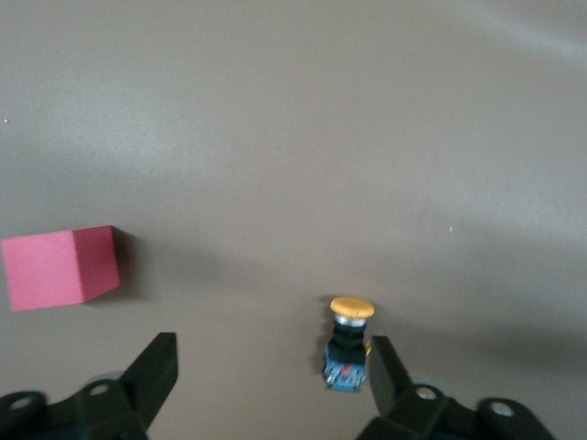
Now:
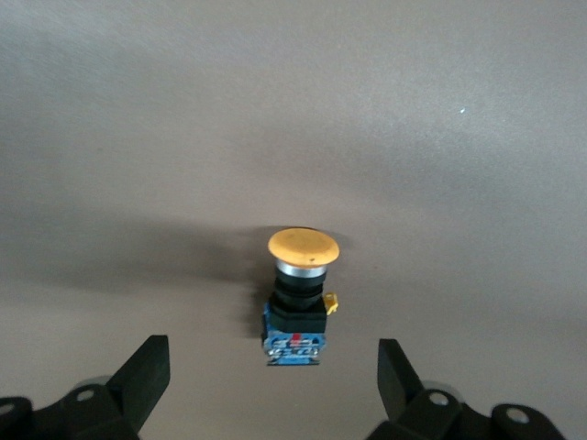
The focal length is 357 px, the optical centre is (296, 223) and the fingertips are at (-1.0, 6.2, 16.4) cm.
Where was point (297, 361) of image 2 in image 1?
[345, 388]
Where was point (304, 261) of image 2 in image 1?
[352, 314]
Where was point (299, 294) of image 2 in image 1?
[348, 338]
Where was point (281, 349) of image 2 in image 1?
[334, 377]
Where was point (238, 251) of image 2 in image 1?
[314, 311]
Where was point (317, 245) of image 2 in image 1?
[361, 305]
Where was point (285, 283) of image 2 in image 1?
[339, 330]
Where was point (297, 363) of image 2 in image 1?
[345, 389]
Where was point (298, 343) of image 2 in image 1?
[347, 373]
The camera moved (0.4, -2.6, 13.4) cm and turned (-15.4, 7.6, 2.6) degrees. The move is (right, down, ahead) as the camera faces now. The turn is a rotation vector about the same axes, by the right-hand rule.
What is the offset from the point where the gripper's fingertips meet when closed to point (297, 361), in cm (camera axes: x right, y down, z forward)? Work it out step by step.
Same point in image 1: (345, 388)
Lens distortion: small
Without the rotation = (345, 388) rotated by (15.4, -7.6, -2.6) degrees = (300, 280)
Parallax in y = 280 - 361 = -81 px
Pixels from centre = 280 - 223 = 57 px
Depth = (focal length · move down - pixels from centre · move ahead) / parallax = (357 · (-2.6) - 57 · 13.4) / (-81) = (-928.2 - 763.8) / (-81) = -1692 / (-81) = 20.9 cm
Right of the camera = (x - centre x) · depth / focal length = (297 - 296) · 20.9 / 357 = 0.1 cm
Down from the camera = (y - centre y) · depth / focal length = (361 - 223) · 20.9 / 357 = 8.1 cm
From the fingertips = (right, down, depth) - fingertips = (0.1, 8.1, 20.9) - (-1.0, 6.2, 16.4) = (1.1, 1.9, 4.5) cm
Between the fingers? no
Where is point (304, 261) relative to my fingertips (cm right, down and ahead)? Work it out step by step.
Same point in image 1: (352, 314)
Lens distortion: small
Without the rotation = (352, 314) rotated by (15.4, -7.6, -2.6) degrees = (305, 214)
Parallax in y = 214 - 261 = -47 px
Pixels from centre = 214 - 223 = -9 px
Depth = (focal length · move down - pixels from centre · move ahead) / parallax = (357 · (-2.6) - (-9) · 13.4) / (-47) = (-928.2 - (-120.6)) / (-47) = -807.6 / (-47) = 17.2 cm
Right of the camera = (x - centre x) · depth / focal length = (304 - 296) · 17.2 / 357 = 0.4 cm
Down from the camera = (y - centre y) · depth / focal length = (261 - 223) · 17.2 / 357 = 1.8 cm
From the fingertips = (right, down, depth) - fingertips = (0.4, 1.8, 17.2) - (-1.0, 6.2, 16.4) = (1.4, -4.4, 0.8) cm
Between the fingers? no
